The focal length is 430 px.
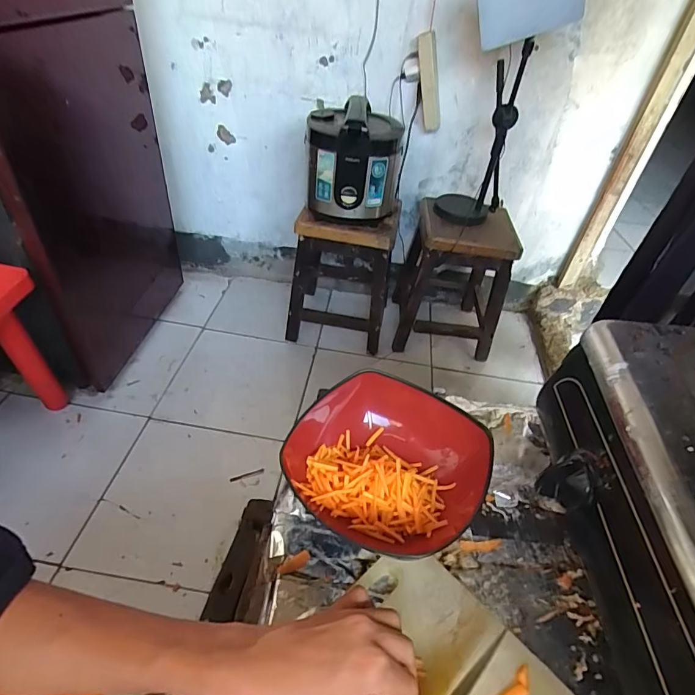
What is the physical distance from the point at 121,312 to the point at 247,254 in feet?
1.761

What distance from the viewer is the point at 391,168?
1.120 metres

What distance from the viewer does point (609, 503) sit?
1.097 ft

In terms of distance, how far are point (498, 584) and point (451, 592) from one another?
0.168 ft

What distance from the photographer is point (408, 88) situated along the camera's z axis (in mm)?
1244

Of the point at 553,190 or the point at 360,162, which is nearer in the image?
the point at 360,162

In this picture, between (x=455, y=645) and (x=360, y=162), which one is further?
(x=360, y=162)

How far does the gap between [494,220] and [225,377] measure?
3.225 ft

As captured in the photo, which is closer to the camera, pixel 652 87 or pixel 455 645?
pixel 455 645

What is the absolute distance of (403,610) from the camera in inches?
13.91

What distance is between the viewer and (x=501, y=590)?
1.249 feet

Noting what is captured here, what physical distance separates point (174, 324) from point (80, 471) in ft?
2.011

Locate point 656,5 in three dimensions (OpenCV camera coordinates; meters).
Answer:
(0.799, -0.886, 1.115)

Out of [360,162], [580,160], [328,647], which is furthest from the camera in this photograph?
[580,160]

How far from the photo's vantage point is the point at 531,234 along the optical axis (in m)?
1.581

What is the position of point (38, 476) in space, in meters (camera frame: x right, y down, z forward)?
(-0.770, 0.322, 1.075)

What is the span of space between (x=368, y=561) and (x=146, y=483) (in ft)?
2.928

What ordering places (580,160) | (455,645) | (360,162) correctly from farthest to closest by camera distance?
(580,160), (360,162), (455,645)

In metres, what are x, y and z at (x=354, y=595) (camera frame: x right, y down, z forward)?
(0.005, 0.185, 0.321)

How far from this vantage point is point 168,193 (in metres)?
1.699

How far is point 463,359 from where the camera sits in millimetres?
1530

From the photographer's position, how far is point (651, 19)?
1.135 metres

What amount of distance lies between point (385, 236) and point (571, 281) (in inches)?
33.58
